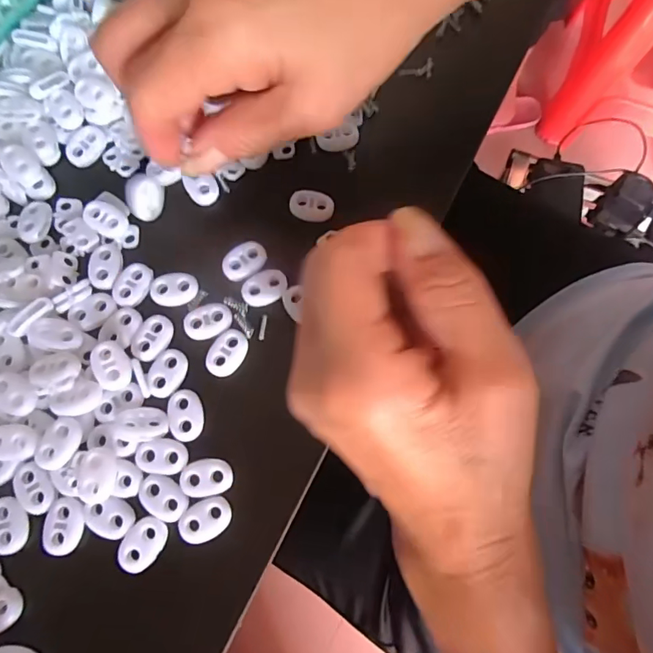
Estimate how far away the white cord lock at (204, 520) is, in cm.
20.4
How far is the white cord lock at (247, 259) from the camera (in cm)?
23.5
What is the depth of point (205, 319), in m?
0.23
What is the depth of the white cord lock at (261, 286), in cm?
23.2
